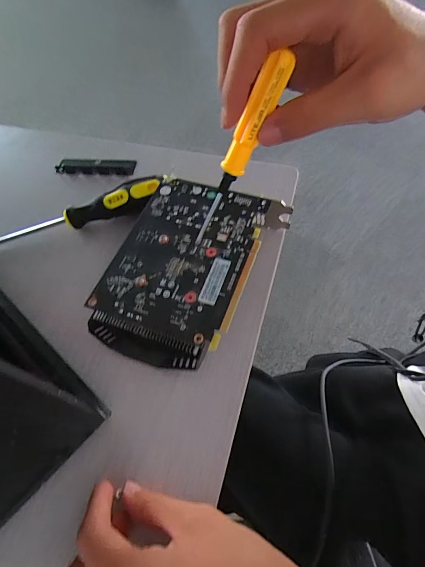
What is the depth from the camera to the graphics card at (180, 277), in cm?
28.5
